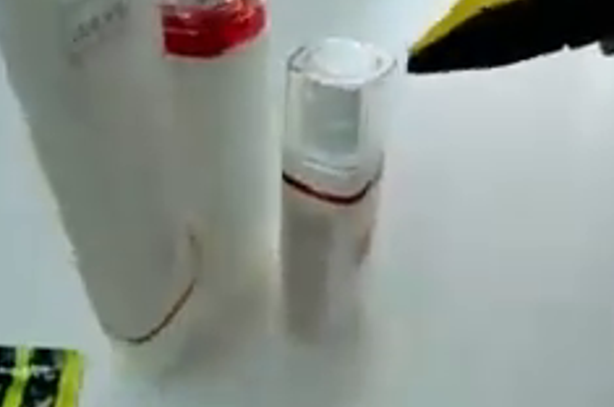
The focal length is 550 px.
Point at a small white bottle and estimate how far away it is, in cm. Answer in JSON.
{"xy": [335, 76], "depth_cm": 15.1}
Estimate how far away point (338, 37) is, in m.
0.455
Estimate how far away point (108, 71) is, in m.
0.127
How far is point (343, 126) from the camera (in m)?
0.157
